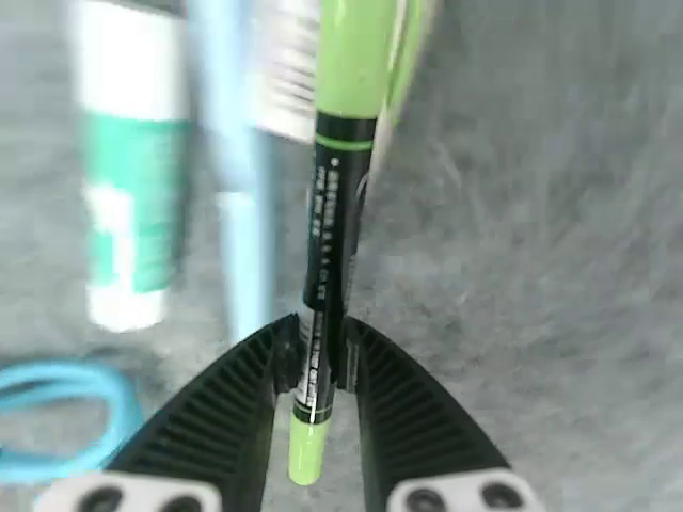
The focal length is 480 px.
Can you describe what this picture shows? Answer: A black two-fingered gripper is closed around or positioned at a green and black marker above a mottled grey surface, with several blurry items to the left.
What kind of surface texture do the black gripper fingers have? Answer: The black gripper fingers are ribbed with a row of parallel ridges.
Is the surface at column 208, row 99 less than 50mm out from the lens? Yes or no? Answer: No.
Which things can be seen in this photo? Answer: There is a green and black marker, another green item behind it, a white and green tube, a long light blue item, a blue loop, a white item with dark lines, and a black gripper.
